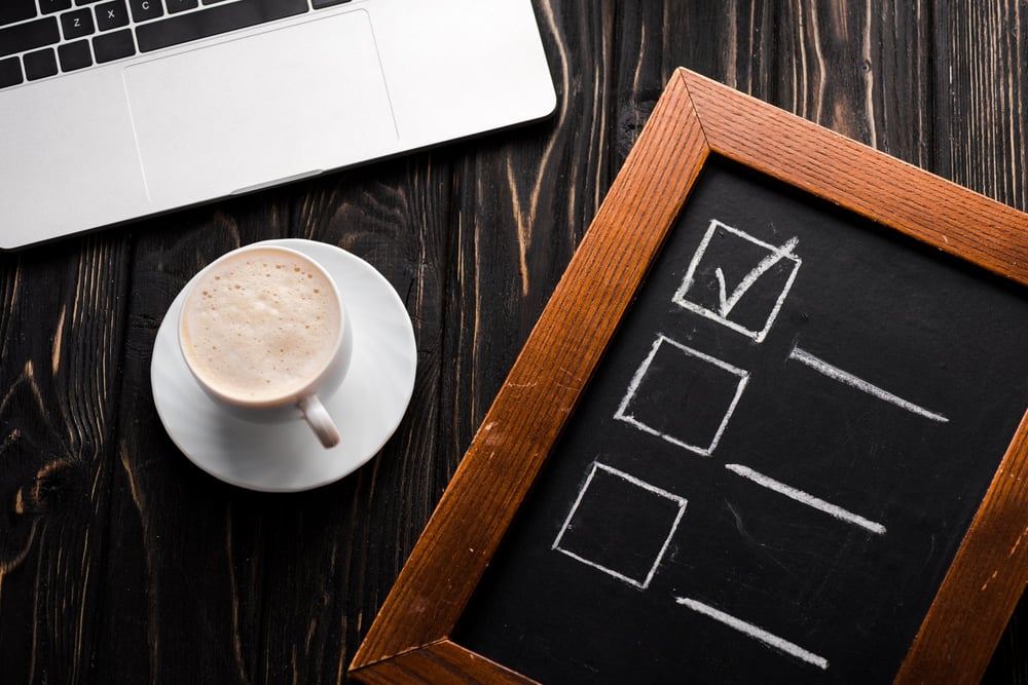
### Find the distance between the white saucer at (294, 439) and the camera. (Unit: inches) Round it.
about 29 in

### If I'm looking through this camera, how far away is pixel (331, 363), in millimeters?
about 687 mm

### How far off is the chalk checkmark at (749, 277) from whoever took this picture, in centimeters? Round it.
about 68 cm

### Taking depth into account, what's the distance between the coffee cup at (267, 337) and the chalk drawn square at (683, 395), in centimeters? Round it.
about 22 cm

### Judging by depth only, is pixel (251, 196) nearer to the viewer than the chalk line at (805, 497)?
nope

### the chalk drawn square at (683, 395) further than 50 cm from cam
yep

